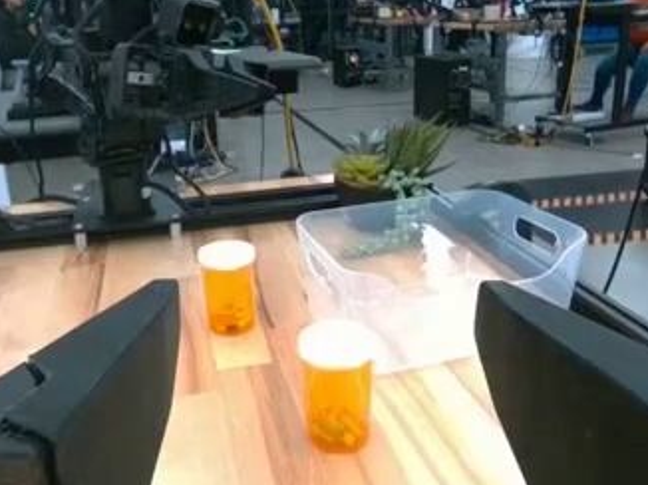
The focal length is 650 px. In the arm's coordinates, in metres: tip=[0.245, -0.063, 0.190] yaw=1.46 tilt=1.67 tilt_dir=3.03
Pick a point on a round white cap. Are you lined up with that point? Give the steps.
Round white cap: at (225, 253)
Going straight down, the gripper lands: below the image
Offset right in the image ~ -0.058 m
Offset up in the image ~ 0.385 m
Image right, in the arm's axes = (cos(yaw), sin(yaw)) = (cos(1.46), sin(1.46)) = (0.111, 0.994)
Image up, in the arm's axes = (-sin(yaw), cos(yaw)) = (-0.994, 0.111)
Move = offset right * image right + offset up * image up = -0.058 * (0.111, 0.994) + 0.385 * (-0.994, 0.111) = (-0.389, -0.015) m
Goal = tip + move = (0.245, -0.063) + (-0.389, -0.015) = (-0.144, -0.078) m
Distance to move = sqrt((-0.389)**2 + (-0.015)**2) = 0.389 m
Lined up (within 0.02 m)? 0.389 >= 0.02, so no
